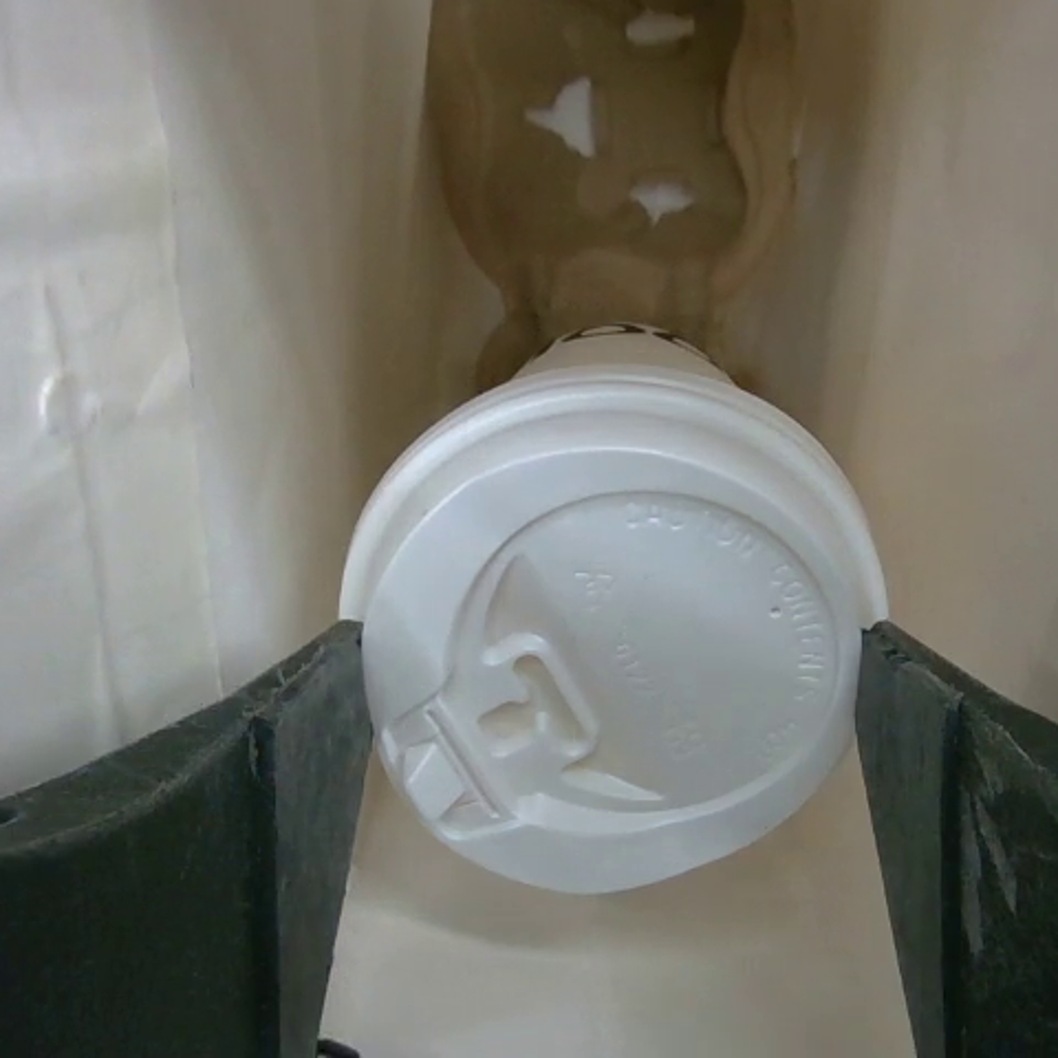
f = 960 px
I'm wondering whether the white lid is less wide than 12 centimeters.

Yes.

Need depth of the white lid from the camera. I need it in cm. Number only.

14.1

